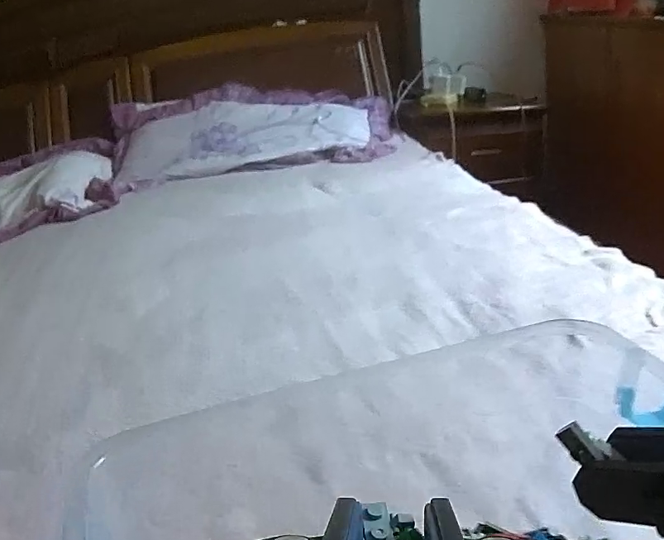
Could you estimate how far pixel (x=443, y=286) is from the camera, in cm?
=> 73.6 cm
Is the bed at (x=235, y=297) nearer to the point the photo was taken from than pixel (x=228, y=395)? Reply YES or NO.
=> NO
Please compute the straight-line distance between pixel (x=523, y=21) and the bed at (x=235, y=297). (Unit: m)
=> 1.760 m
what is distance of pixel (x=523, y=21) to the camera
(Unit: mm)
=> 2038 mm
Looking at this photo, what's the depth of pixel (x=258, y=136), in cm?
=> 162.0 cm
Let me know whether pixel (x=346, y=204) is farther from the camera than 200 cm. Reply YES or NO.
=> NO
